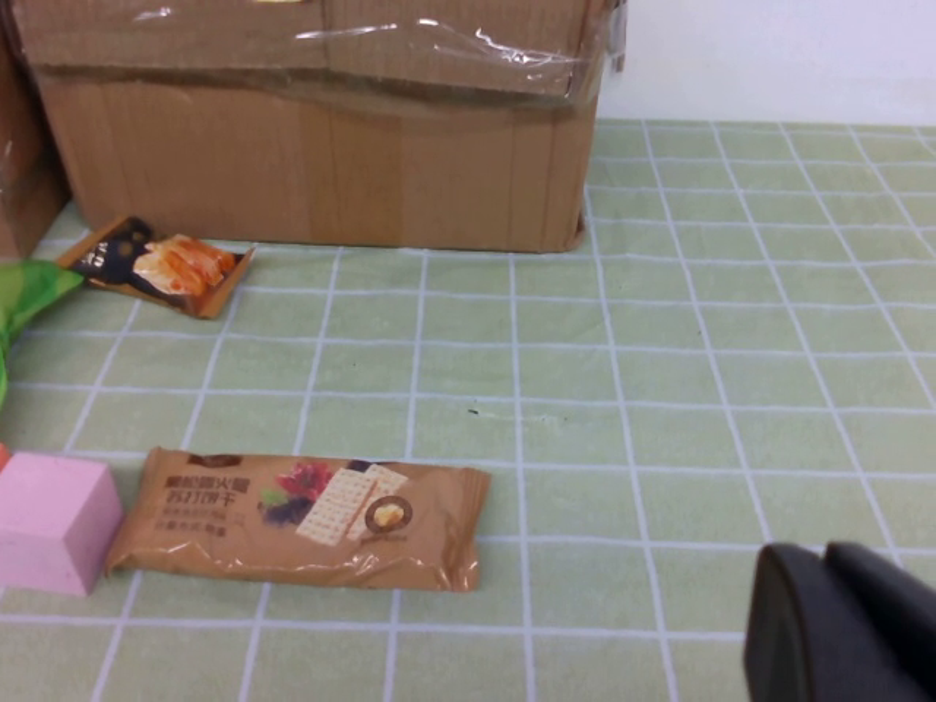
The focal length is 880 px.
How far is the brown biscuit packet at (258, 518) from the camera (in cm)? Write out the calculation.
Real size: about 12.8 cm
Edge pixels: (130, 511), (474, 530)
Size in pixels = sqrt((474 - 130)^2 + (530 - 511)^2) = 345 px
Depth = focal length * real size / size in pixels = 880 * 12.8 / 345 = 32.6 cm
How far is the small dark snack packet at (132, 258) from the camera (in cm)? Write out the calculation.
Real size: about 8.3 cm
Edge pixels: (77, 243), (234, 286)
Size in pixels = sqrt((234 - 77)^2 + (286 - 243)^2) = 163 px
Depth = focal length * real size / size in pixels = 880 * 8.3 / 163 = 44.8 cm
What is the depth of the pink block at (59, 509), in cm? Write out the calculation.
Real size: about 4.8 cm
Edge pixels: (49, 591), (66, 459)
Size in pixels = sqrt((66 - 49)^2 + (591 - 459)^2) = 133 px
Depth = focal length * real size / size in pixels = 880 * 4.8 / 133 = 31.8 cm
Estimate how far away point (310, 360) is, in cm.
42.5
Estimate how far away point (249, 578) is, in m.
0.32
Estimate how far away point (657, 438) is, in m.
0.39
